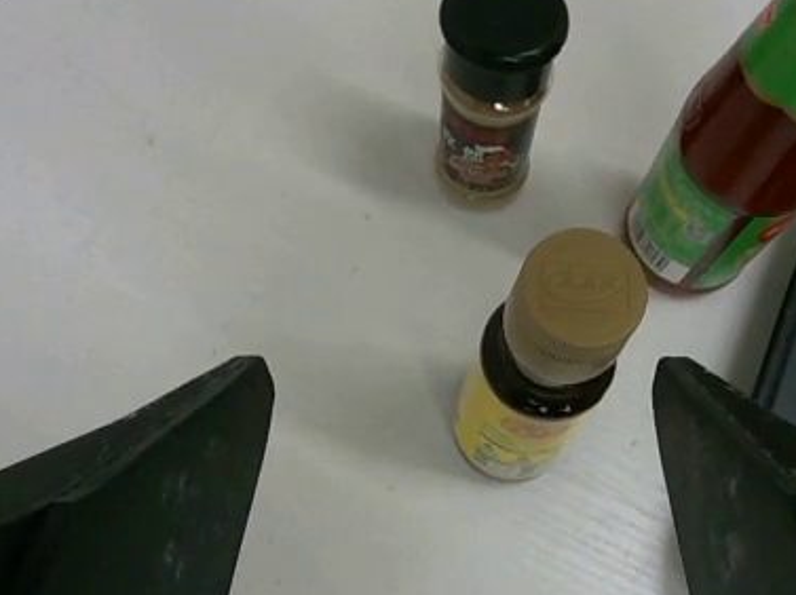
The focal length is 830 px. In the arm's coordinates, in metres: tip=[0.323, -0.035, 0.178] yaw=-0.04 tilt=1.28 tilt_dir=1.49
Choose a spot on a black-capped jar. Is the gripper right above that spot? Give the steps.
Black-capped jar: pixel (503, 15)
Going straight down, the gripper lands at: (415, 506)
Offset right in the image ≈ 0.019 m
Offset up in the image ≈ 0.134 m
Image right, in the arm's axes = (cos(yaw), sin(yaw)) = (cos(-0.04), sin(-0.04)) = (0.999, -0.040)
Image up, in the arm's axes = (-sin(yaw), cos(yaw)) = (0.040, 0.999)
Move = offset right · image right + offset up · image up = 0.019 · (0.999, -0.040) + 0.134 · (0.040, 0.999) = (0.024, 0.133) m
New position = tip + move = (0.323, -0.035) + (0.024, 0.133) = (0.347, 0.098) m
Distance to move = √(0.024² + 0.133²) = 0.135 m
Lined up (within 0.02 m)? 0.135 ≥ 0.02, so no
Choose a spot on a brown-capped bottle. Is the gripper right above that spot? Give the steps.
Brown-capped bottle: pixel (569, 317)
Going straight down, the gripper lands at: (415, 506)
Offset right in the image ≈ 0.024 m
Offset up in the image ≈ 0.018 m
Image right, in the arm's axes = (cos(yaw), sin(yaw)) = (cos(-0.04), sin(-0.04)) = (0.999, -0.040)
Image up, in the arm's axes = (-sin(yaw), cos(yaw)) = (0.040, 0.999)
Move = offset right · image right + offset up · image up = 0.024 · (0.999, -0.040) + 0.018 · (0.040, 0.999) = (0.025, 0.017) m
New position = tip + move = (0.323, -0.035) + (0.025, 0.017) = (0.348, -0.018) m
Distance to move = √(0.025² + 0.017²) = 0.030 m
Lined up (within 0.02 m)? 0.030 ≥ 0.02, so no
